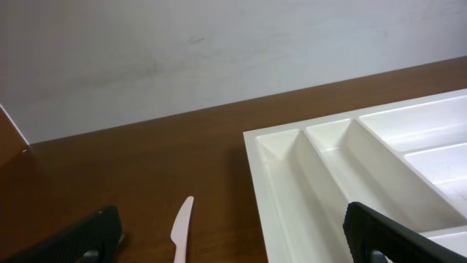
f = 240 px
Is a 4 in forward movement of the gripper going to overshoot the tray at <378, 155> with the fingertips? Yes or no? No.
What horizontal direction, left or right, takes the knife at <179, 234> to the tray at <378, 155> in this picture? Right.
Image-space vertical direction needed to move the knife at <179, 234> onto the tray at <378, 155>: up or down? Up.
